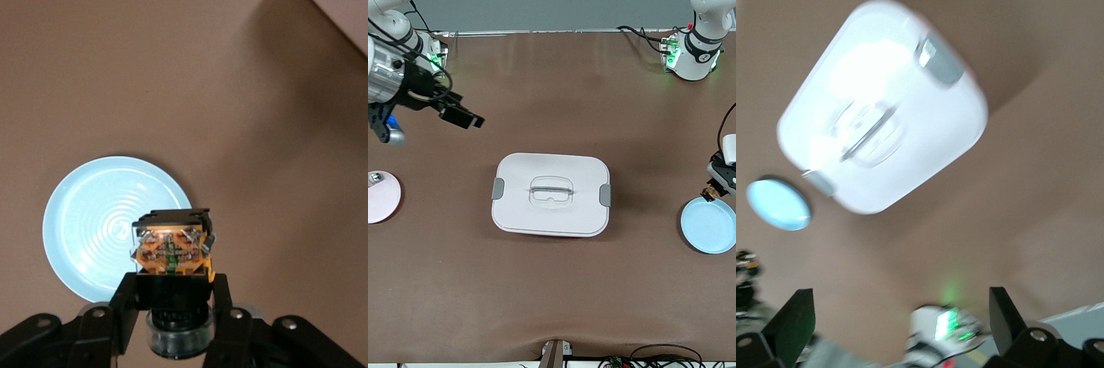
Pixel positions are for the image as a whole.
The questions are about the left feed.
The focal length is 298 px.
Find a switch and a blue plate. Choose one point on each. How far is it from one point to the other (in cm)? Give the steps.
Switch: at (172, 252), depth: about 13.2 cm
Blue plate: at (98, 222), depth: about 36.9 cm
Gap in the image plane: about 10.9 cm
Depth gap = 36.9 - 13.2 = 23.7 cm
Straight-line distance = sqrt(gap in the image plane^2 + depth gap^2) = sqrt(10.9^2 + 23.7^2) = 26.1 cm
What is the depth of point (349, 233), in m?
0.383
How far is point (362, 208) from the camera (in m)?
0.381
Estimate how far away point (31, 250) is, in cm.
37.6
